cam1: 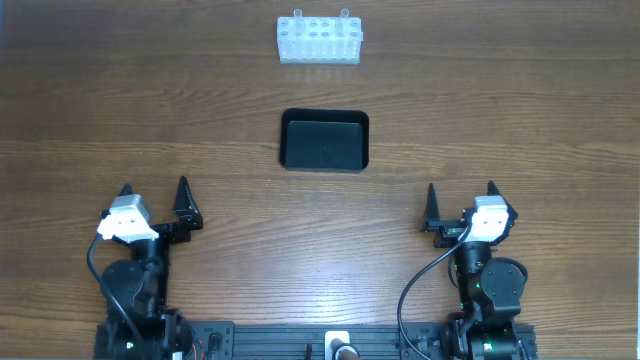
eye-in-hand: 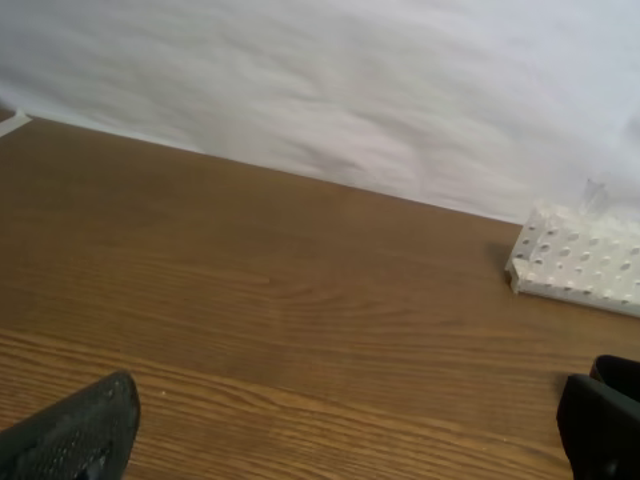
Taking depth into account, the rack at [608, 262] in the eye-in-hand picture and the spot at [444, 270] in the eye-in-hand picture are 16.6 centimeters apart.
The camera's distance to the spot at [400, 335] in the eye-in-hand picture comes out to 37.8 centimeters.
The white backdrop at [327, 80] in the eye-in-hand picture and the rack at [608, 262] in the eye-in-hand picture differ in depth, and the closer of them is the rack.
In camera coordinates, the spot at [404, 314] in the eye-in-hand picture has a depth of 40.5 centimeters.
